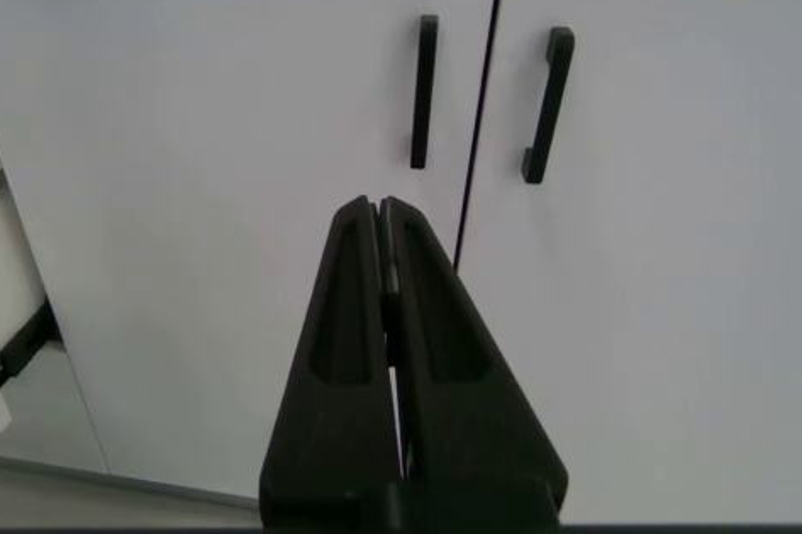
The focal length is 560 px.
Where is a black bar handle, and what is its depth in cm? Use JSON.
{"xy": [563, 41], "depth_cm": 36.3}
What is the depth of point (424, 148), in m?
0.417
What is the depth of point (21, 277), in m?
0.536
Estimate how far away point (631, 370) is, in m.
0.539
